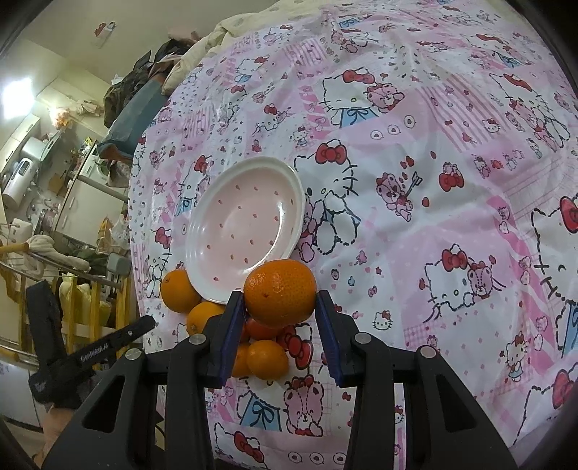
How far away from the viewer does the empty pink bowl located at (246, 217) sit?
Roughly 30.5 centimetres
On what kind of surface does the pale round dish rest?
A white fabric with a pink cartoon print.
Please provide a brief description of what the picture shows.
A black gripper holds a round orange fruit above a patterned sheet, near a pale round dish and several other orange and reddish fruits.
How far are the pink cartoon-cat sheet located at (451, 223) and the empty pink bowl located at (246, 217) from each other?
Roughly 25.0 centimetres
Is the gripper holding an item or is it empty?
It is holding an item.
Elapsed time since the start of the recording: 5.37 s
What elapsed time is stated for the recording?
5.37 s
Work out how far the pink cartoon-cat sheet located at (451, 223) is from the camera's viewpoint.
Roughly 15.5 centimetres
What's the distance from my viewpoint to the point at (353, 305)?
Roughly 18.2 centimetres
